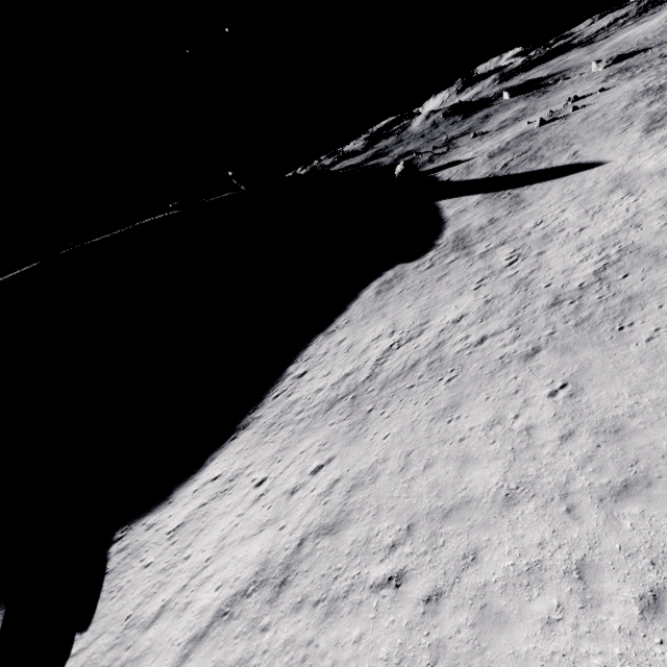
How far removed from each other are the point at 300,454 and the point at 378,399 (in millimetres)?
4645

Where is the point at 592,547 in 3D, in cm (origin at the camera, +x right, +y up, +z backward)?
(558, -462, -719)

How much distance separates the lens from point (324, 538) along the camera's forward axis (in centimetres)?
1124

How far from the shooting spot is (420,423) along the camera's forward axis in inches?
525

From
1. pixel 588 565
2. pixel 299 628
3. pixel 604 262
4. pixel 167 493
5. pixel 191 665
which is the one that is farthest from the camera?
pixel 167 493

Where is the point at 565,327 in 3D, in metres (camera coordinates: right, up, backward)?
(9.54, 0.24, -13.72)

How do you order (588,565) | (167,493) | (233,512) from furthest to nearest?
(167,493), (233,512), (588,565)

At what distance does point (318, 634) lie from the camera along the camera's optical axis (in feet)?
28.7

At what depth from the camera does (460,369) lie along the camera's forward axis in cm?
1496

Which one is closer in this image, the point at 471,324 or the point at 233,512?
the point at 233,512

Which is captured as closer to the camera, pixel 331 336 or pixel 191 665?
pixel 191 665

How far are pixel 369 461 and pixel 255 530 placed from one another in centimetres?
540

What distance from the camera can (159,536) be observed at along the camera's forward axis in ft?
54.5

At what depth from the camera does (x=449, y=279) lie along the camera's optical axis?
24453 mm

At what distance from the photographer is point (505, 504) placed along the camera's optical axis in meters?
8.92

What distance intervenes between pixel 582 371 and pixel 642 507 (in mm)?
5021

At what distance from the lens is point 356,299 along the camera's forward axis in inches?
1198

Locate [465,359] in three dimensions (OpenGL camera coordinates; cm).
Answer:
(610, -118, -1543)

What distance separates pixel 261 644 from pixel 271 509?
4.89m

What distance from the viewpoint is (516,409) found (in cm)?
1145

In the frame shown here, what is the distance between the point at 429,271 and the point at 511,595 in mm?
23640

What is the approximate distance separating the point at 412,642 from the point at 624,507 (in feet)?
18.6

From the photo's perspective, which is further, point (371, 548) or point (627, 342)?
point (627, 342)
